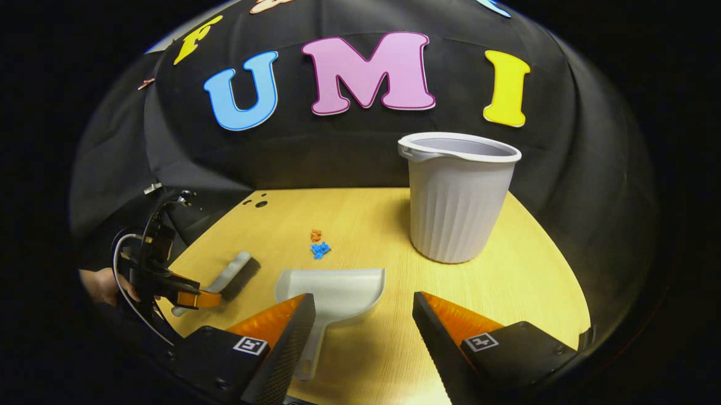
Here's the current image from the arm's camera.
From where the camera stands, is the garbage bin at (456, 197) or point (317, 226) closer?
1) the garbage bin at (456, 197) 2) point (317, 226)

1

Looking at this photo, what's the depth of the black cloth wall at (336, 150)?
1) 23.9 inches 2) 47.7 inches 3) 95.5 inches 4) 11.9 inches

1

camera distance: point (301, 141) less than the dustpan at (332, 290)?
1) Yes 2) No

2

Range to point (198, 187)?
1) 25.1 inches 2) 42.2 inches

1

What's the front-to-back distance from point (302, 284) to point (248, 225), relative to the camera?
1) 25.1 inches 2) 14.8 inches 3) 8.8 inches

3

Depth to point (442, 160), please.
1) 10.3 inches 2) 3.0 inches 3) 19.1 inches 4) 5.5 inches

1

